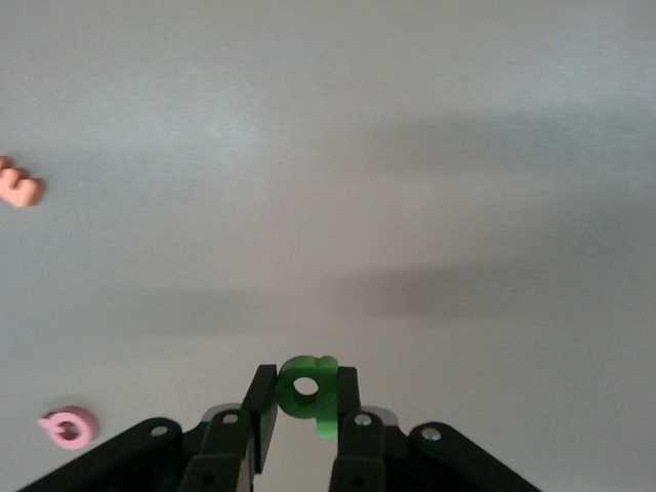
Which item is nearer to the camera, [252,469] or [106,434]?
[252,469]

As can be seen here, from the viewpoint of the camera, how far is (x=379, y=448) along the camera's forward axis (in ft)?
0.340

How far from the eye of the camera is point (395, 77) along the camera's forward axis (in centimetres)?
22.3

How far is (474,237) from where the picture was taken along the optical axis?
246mm

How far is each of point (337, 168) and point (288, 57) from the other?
0.068 metres

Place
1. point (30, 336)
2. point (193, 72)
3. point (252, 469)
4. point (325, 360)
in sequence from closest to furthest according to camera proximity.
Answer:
point (252, 469) < point (325, 360) < point (193, 72) < point (30, 336)

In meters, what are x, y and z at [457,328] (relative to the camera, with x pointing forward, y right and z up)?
(0.263, 0.084, -0.052)

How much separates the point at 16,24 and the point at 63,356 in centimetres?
21.5

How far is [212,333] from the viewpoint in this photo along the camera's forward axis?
0.273m

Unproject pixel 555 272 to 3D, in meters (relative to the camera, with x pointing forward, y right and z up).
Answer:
(0.249, 0.141, -0.014)

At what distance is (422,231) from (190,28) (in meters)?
0.179

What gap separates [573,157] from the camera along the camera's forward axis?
0.230 meters

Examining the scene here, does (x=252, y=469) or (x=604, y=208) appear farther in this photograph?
(x=604, y=208)

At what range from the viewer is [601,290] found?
0.250m

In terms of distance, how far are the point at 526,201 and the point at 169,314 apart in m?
0.242

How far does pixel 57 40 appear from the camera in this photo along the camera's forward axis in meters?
0.227

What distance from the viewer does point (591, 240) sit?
24.2 centimetres
